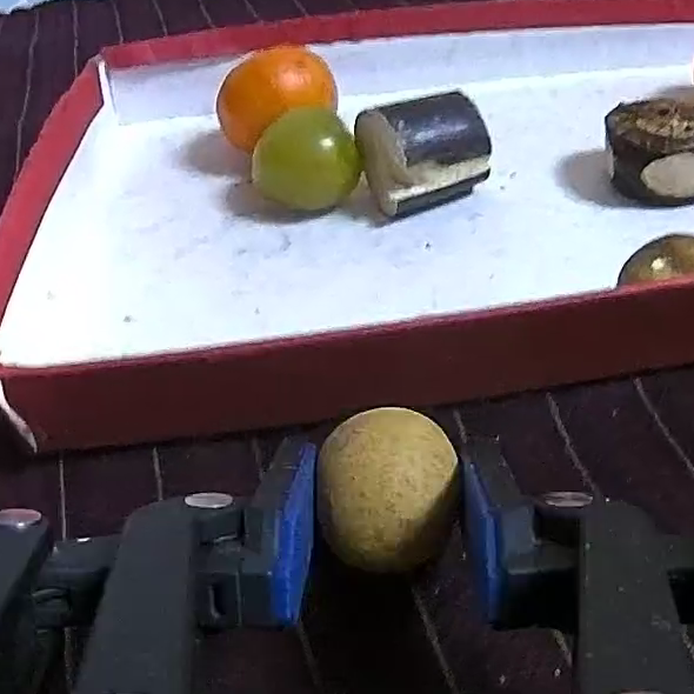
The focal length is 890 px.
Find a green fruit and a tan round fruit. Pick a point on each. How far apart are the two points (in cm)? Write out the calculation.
Green fruit: at (307, 162), depth ≈ 27.4 cm
Tan round fruit: at (385, 465), depth ≈ 14.2 cm
Difference across the image ≈ 6.6 cm
Depth difference = 27.4 - 14.2 = 13.2 cm
Total distance = √(difference across the image² + depth difference²) = √(6.6² + 13.2²) = 14.8 cm
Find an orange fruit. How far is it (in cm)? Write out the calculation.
Position in the image: (267, 82)
Opposite edges: (218, 121), (324, 64)
Apparent size = √((324 - 218)² + (121 - 64)²) = 120 px
Physical size ≈ 4.1 cm
Distance from the camera = focal length · physical size / apparent size = 890 · 4.1 / 120 = 30.4 cm
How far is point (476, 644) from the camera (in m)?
0.156
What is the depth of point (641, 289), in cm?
19.0
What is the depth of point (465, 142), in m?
0.271
